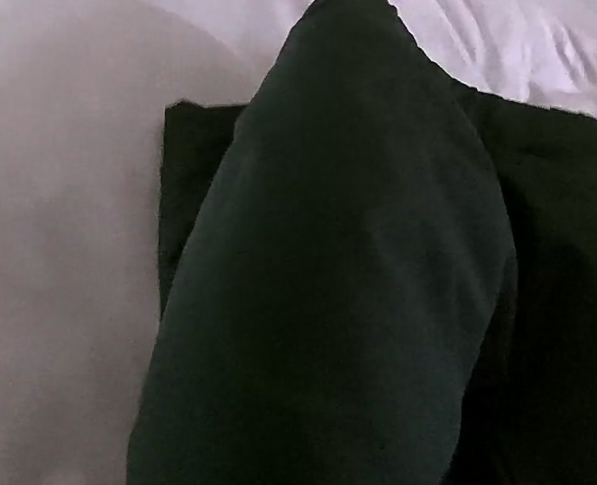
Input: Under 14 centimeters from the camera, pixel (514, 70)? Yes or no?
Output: No
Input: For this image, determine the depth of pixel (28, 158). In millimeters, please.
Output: 152 millimeters from the camera.
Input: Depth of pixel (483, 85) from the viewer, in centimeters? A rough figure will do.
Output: Approximately 32 centimeters.
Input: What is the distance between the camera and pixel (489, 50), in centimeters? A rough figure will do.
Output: Around 33 centimeters.
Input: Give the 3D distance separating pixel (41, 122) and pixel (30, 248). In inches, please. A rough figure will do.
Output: approx 2 inches
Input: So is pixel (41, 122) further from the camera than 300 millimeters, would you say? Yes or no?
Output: No
